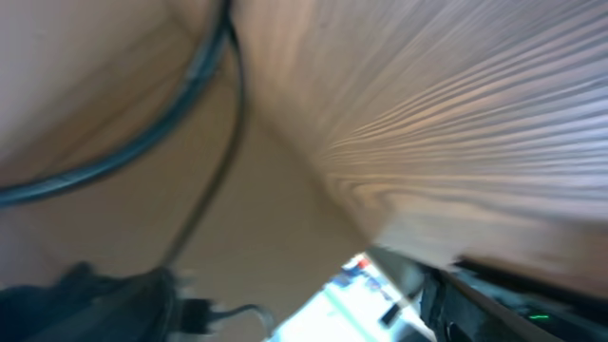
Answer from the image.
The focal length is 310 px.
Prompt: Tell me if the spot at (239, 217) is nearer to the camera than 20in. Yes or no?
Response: no

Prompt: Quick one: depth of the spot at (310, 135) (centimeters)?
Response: 57.6cm

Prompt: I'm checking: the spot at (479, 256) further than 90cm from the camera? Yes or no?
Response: no

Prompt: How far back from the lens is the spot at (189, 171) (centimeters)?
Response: 76.4cm

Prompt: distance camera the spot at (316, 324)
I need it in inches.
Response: 89.5in

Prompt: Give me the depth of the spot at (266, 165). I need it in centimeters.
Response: 79.0cm

